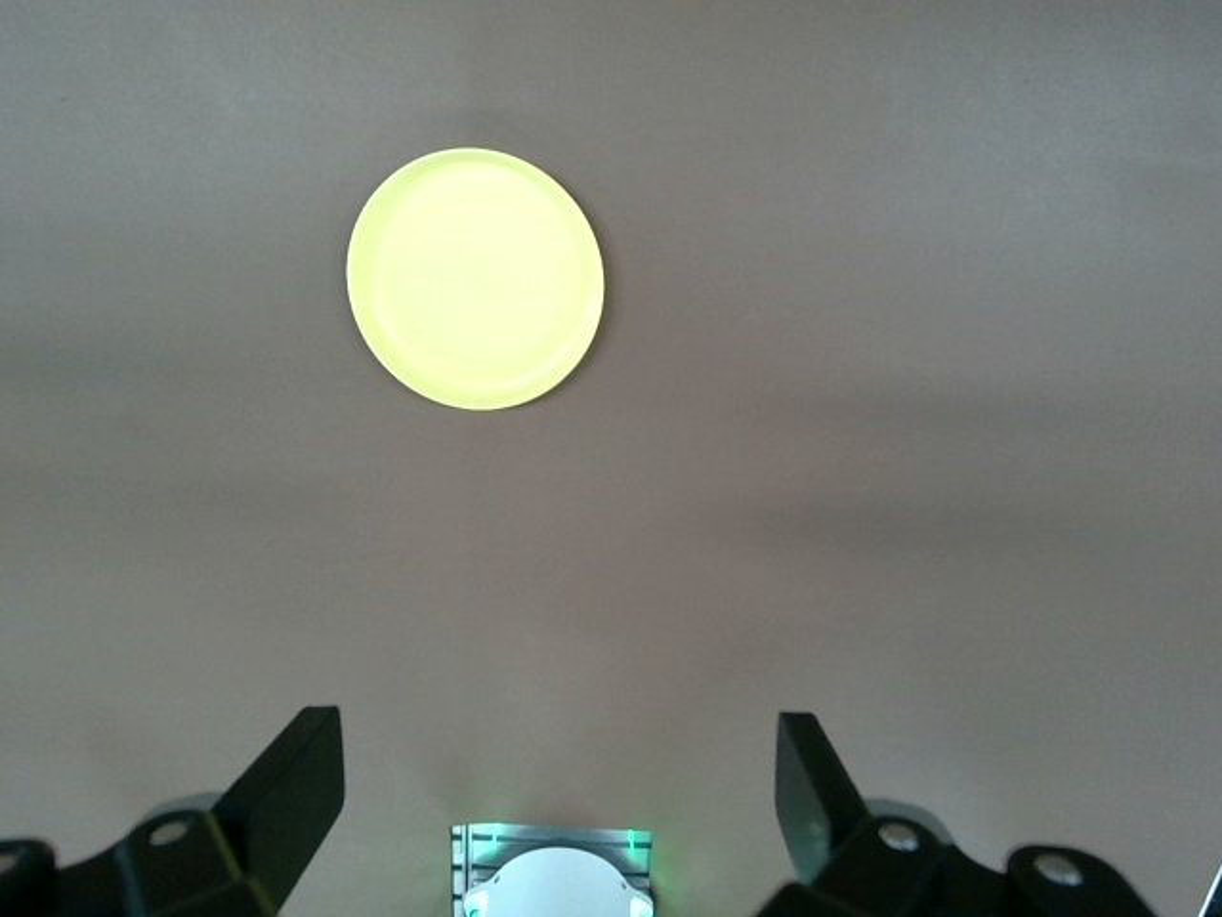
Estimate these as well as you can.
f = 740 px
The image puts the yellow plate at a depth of 54.1 centimetres.
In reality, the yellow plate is 18.5 centimetres wide.
